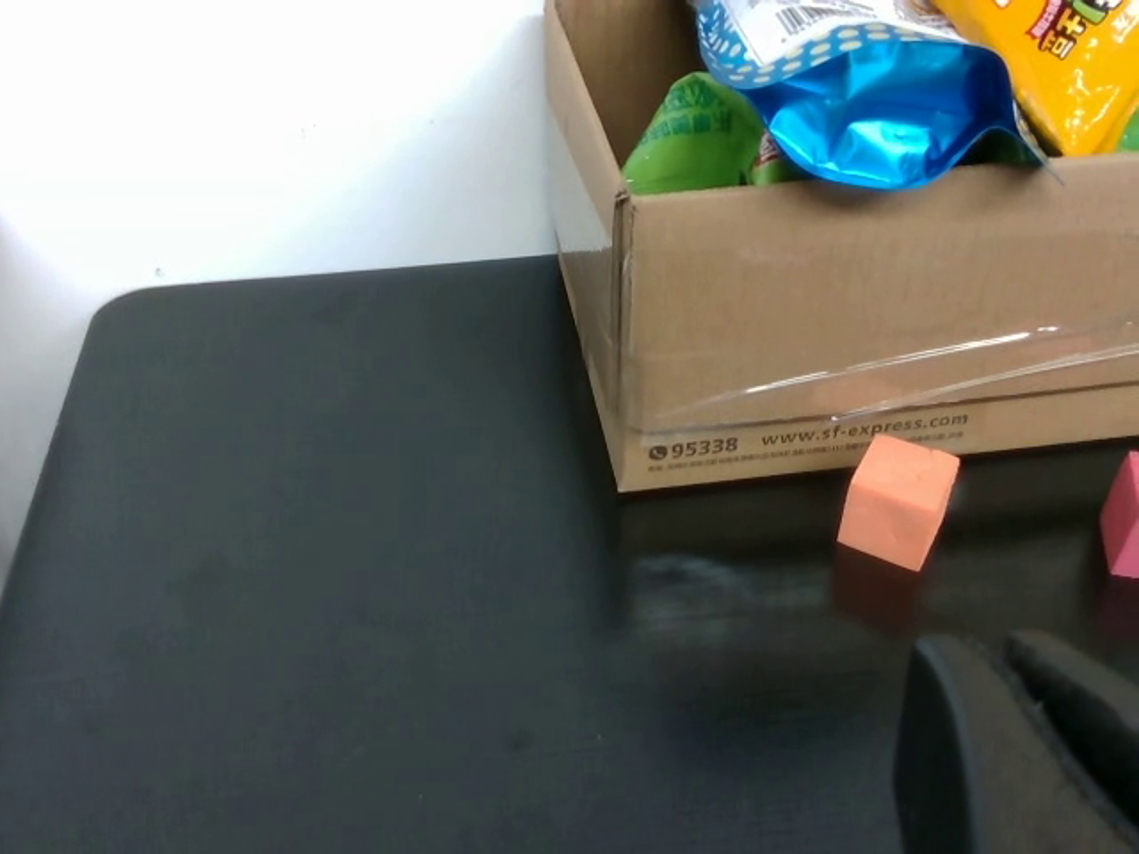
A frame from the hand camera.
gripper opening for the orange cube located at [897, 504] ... 4 cm
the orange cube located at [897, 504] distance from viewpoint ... 44 cm
